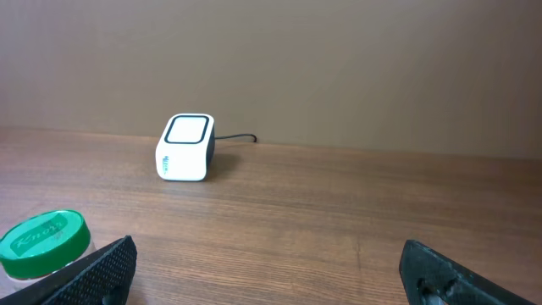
Is the white barcode scanner closer to the image's left edge than to its right edge?
Options: no | yes
yes
If this photo were flipped left to right, would the green lid appear to the right or left of the white barcode scanner?
Options: left | right
right
To bring the green lid within the gripper's grasp, should the gripper travel toward the camera image's left side?
Options: yes | no
yes
Assuming they are the same real size, which would fill less of this camera's frame, the white barcode scanner or the green lid?
Options: the white barcode scanner | the green lid
the white barcode scanner
If this scene were split into depth-ordered layers for compositing, would the layer for the white barcode scanner sit above the layer for the green lid?
Options: yes | no
no
Measuring in pixels up from the bottom edge of the photo, is the white barcode scanner at a lesser height than the green lid?
Options: yes | no
no
